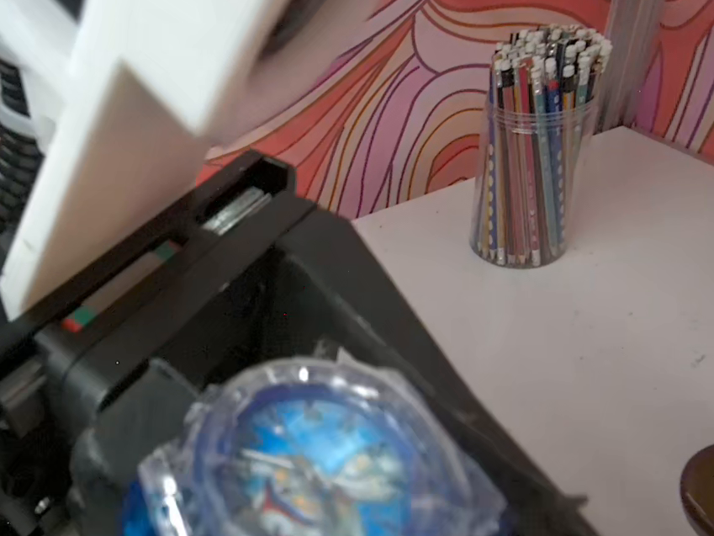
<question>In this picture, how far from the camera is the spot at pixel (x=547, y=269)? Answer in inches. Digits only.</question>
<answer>25.1</answer>
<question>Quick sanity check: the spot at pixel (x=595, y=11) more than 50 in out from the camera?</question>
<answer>No.</answer>
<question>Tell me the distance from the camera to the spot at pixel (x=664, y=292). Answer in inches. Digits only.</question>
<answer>24.1</answer>
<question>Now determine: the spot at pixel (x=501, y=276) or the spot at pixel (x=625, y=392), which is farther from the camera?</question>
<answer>spot at pixel (x=501, y=276)</answer>
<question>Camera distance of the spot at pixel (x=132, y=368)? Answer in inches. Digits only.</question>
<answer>4.0</answer>
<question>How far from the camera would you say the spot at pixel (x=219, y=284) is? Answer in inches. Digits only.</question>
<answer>4.8</answer>
